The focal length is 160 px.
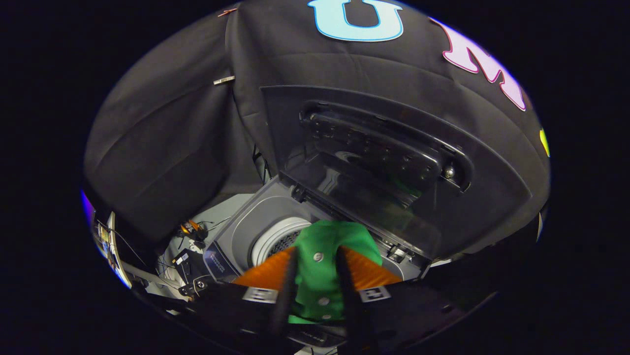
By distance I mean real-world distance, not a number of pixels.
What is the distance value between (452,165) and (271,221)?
351mm

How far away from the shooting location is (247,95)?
0.654 metres

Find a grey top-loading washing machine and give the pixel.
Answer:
[236,232]

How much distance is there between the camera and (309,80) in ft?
1.588

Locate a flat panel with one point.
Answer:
(112, 246)

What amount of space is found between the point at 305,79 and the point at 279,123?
43.1 cm

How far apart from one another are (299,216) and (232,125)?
815mm

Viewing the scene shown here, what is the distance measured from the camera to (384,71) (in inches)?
13.08

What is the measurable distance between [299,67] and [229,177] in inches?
39.68

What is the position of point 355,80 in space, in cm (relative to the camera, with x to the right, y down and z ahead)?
(11.7, -38.5, 40.6)

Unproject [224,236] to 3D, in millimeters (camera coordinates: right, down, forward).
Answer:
(-194, 123, 274)

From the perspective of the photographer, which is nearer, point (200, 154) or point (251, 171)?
point (200, 154)

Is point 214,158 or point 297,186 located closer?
point 297,186

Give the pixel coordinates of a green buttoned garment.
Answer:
(329, 246)

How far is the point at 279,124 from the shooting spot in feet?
0.751

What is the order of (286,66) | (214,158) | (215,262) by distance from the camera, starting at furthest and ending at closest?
(214,158), (286,66), (215,262)

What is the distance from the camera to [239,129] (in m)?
0.856

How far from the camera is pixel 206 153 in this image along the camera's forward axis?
79.2 centimetres

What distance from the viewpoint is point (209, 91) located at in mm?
541

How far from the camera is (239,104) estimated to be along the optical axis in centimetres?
68.6
